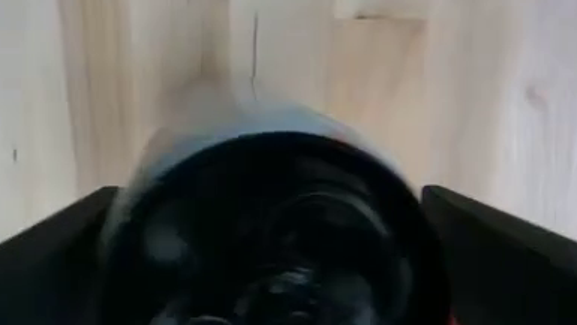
Depth to the surface at (38, 33), please. Give it in millimeters. 196
Estimate, in the real 3D scene, the distance from the surface at (231, 232) to the surface at (270, 253). Give it in millimeters. 8
If I'm looking through this camera, how far away is the surface at (465, 111)? Give it in millimeters. 236
Can you tell how far the surface at (231, 232) is from the camera? Give it in millimeters. 92
